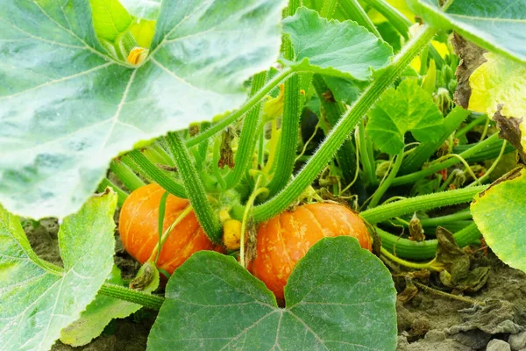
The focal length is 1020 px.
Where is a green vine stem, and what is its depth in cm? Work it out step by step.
Pixel: (344, 127)
Endpoints: (262, 220), (430, 27)
Apparent size = √((430 - 262)² + (220 - 27)²) = 256 px
Physical size ≈ 36.7 cm
Distance from the camera = focal length × physical size / apparent size = 1020 × 36.7 / 256 = 146.2 cm
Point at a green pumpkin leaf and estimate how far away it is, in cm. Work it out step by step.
Pixel: (334, 46)
Endpoints: (283, 31), (388, 62)
Apparent size = √((388 - 283)² + (62 - 31)²) = 109 px
Physical size ≈ 15.3 cm
Distance from the camera = focal length × physical size / apparent size = 1020 × 15.3 / 109 = 143.2 cm
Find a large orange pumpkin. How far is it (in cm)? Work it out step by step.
Pixel: (301, 239)
Endpoints: (249, 268), (352, 211)
Apparent size = √((352 - 249)² + (268 - 211)²) = 118 px
Physical size ≈ 17.9 cm
Distance from the camera = focal length × physical size / apparent size = 1020 × 17.9 / 118 = 154.7 cm
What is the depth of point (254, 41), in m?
1.201
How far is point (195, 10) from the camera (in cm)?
127.3
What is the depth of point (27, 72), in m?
1.285
